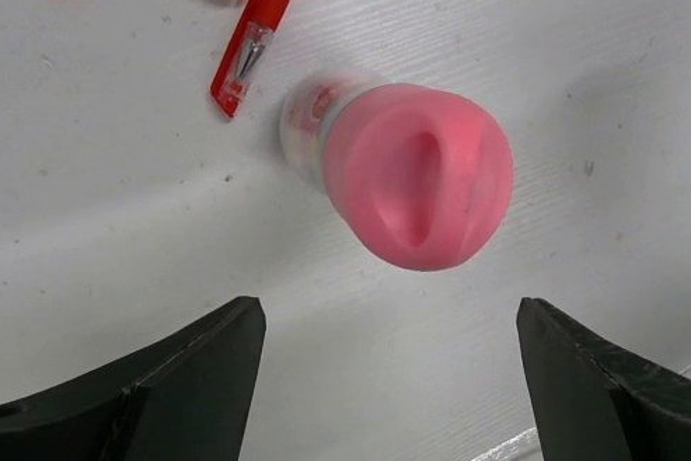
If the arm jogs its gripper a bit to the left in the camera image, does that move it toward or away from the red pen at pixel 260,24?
toward

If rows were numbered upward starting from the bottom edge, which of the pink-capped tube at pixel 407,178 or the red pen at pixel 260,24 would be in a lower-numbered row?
the pink-capped tube

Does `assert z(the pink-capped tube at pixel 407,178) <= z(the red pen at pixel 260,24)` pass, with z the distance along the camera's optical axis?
yes

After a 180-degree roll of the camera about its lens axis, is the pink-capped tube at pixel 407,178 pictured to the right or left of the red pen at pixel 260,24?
left

